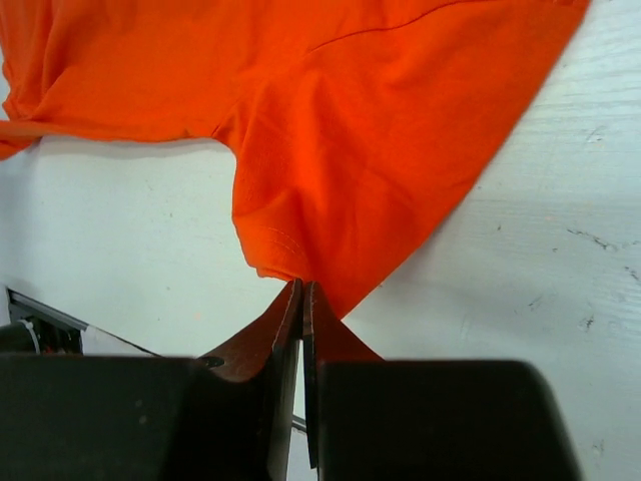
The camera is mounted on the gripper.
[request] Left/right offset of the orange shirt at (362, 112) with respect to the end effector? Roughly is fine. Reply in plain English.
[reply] Approximately 3 centimetres right.
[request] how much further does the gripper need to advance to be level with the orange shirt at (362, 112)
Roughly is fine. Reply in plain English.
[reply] 10 centimetres ahead.
